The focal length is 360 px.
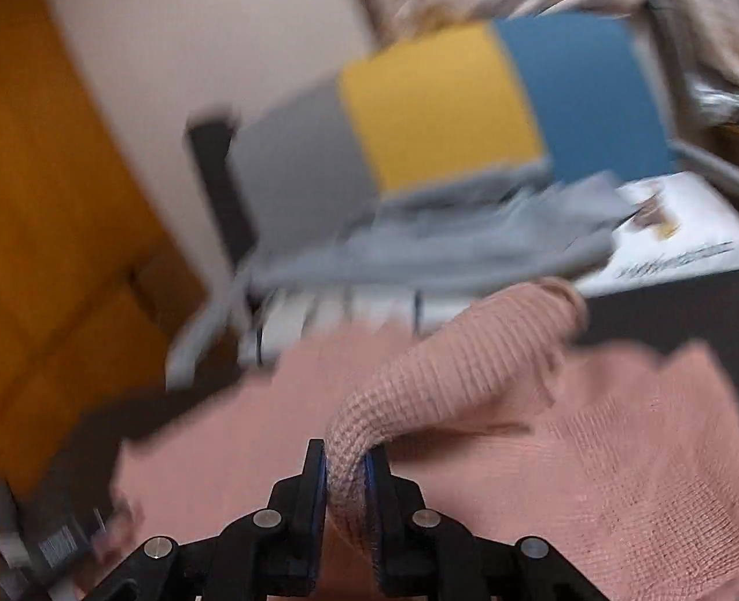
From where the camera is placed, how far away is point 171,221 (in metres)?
1.281

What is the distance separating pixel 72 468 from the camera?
0.437 meters

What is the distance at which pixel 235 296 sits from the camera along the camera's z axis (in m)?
0.819

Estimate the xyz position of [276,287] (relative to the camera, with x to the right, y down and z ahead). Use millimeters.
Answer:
(-208, -32, 793)

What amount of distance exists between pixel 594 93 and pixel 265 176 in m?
0.819

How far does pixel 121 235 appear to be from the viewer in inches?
41.39

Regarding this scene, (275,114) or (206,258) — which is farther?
(206,258)

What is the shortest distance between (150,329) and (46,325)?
40.1 centimetres

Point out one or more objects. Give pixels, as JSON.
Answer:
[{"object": "pink sweater", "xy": [642, 470]}]

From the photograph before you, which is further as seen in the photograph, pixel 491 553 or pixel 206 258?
pixel 206 258

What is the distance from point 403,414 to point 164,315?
1289mm

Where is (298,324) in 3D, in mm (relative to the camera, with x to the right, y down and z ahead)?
(-136, 45, 679)

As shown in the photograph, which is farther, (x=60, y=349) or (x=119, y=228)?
(x=119, y=228)

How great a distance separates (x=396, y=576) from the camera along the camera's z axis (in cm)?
5.7

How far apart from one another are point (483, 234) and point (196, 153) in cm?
87.6

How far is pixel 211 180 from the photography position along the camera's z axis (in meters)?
0.987

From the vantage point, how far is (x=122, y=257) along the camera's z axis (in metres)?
1.043

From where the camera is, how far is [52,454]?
633 mm
